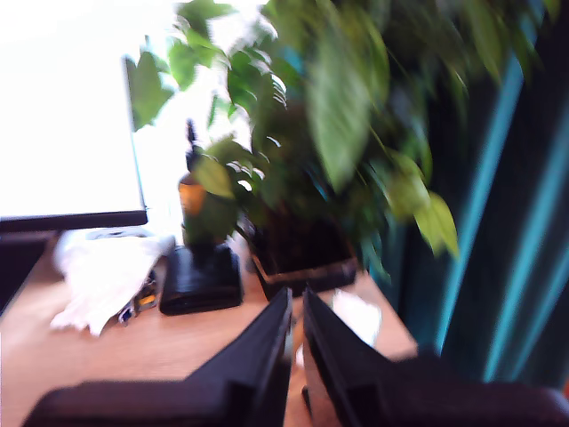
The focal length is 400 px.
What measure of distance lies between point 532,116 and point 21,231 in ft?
2.19

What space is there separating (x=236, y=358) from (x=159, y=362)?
1.227 feet

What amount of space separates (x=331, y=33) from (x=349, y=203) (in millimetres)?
246

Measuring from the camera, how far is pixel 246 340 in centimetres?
9.4

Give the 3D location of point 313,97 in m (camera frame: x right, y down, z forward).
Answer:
(0.012, -0.061, 0.213)

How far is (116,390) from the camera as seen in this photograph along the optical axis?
0.06 m

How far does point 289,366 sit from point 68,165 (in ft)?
1.25

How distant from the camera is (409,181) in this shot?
40.0 cm

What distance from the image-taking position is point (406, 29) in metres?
0.41

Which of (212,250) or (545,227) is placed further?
(545,227)

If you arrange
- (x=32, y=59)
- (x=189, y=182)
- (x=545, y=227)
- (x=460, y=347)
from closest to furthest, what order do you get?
(x=32, y=59), (x=189, y=182), (x=545, y=227), (x=460, y=347)

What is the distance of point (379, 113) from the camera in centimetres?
40.1

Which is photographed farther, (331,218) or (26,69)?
(331,218)

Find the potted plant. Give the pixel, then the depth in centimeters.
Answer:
[338,133], 21.7 centimeters

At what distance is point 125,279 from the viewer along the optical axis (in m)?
0.48

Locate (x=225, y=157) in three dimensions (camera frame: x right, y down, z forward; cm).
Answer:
(-6.8, -5.8, 42.4)

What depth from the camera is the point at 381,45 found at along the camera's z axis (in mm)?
248

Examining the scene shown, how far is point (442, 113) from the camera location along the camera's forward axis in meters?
0.57
